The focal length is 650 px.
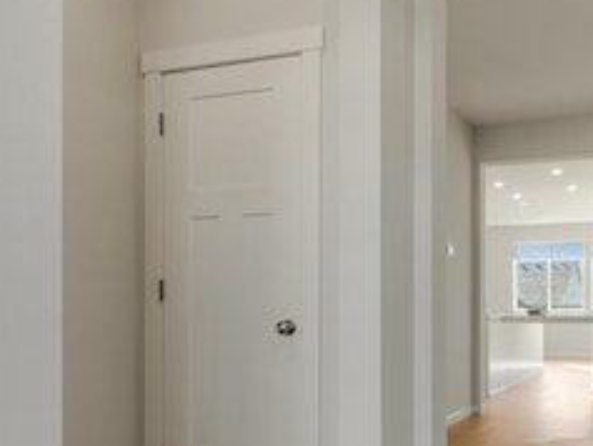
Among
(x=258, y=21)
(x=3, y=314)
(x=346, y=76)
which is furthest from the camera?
(x=258, y=21)

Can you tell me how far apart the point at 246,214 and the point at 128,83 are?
2.81 ft

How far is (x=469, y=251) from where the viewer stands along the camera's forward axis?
630 centimetres

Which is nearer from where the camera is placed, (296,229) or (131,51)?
(296,229)

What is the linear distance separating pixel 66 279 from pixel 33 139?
1.71 m

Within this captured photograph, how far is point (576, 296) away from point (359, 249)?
11488mm

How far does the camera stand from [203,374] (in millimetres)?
3037

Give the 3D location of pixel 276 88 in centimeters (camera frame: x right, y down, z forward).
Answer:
(-4, -55, 298)

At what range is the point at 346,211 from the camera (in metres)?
2.55

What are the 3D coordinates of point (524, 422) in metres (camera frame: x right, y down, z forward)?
(2.05, 1.78, 5.39)

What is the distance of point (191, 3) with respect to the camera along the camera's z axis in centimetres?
331

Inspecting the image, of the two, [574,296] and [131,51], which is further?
[574,296]

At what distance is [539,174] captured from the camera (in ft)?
26.9

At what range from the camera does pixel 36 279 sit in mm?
1274

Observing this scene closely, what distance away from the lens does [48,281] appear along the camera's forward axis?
1293 millimetres

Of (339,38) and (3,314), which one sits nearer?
(3,314)

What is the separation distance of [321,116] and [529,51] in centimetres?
241

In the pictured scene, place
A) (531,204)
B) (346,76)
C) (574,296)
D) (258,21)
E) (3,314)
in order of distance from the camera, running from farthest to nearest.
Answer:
1. (574,296)
2. (531,204)
3. (258,21)
4. (346,76)
5. (3,314)

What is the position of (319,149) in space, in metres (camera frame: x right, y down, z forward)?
(0.13, -0.29, 2.80)

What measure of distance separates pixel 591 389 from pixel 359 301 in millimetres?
6323

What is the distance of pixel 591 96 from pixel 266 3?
11.4 feet

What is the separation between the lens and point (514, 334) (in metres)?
9.12

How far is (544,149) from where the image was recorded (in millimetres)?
6104
